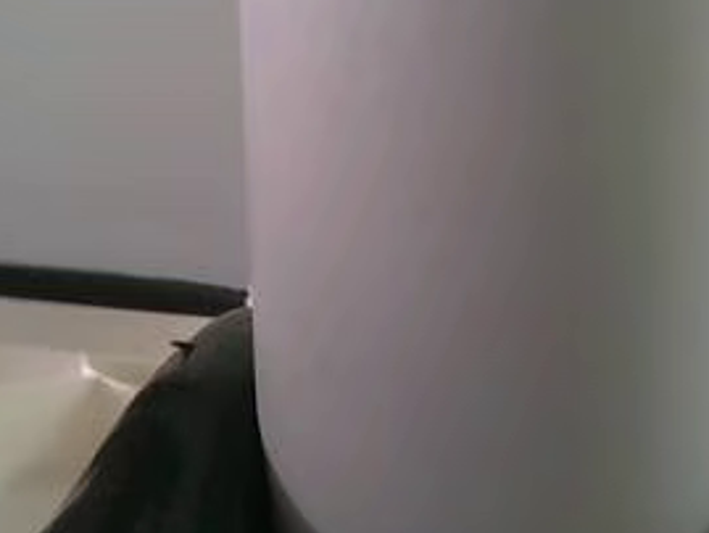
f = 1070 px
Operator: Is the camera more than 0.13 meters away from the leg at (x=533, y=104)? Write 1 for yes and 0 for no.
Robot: 0
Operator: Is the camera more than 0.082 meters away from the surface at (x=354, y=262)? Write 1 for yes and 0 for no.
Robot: 0
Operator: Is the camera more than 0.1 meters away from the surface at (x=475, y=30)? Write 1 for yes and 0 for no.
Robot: 0
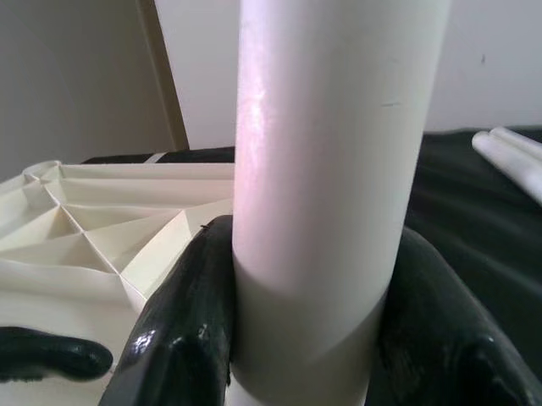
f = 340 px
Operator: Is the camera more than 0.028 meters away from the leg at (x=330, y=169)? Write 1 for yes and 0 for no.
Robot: 1
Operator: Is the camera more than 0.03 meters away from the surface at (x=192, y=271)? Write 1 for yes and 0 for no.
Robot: 1
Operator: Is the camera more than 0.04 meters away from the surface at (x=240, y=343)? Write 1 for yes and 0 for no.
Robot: 1
